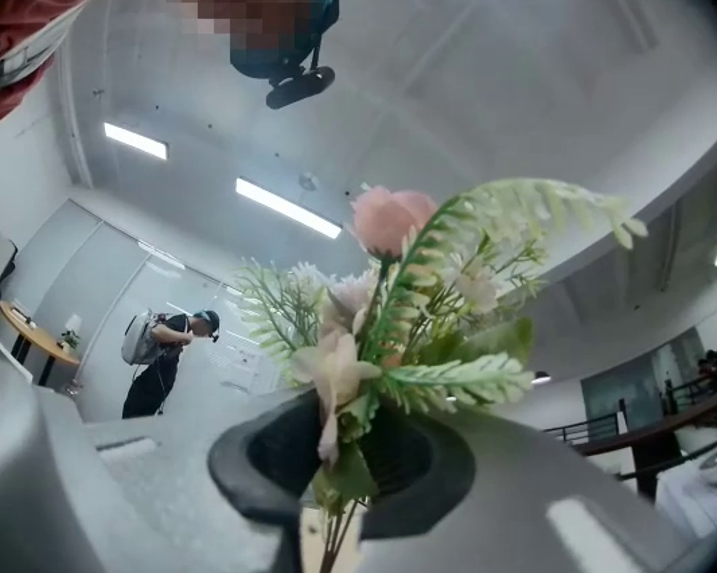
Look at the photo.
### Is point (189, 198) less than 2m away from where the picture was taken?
nope

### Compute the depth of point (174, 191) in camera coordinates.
about 2.37m

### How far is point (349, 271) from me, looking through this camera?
about 3.60m

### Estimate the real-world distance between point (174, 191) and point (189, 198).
about 0.31m

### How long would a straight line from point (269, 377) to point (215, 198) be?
about 2.78m

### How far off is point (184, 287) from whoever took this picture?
about 2.11m

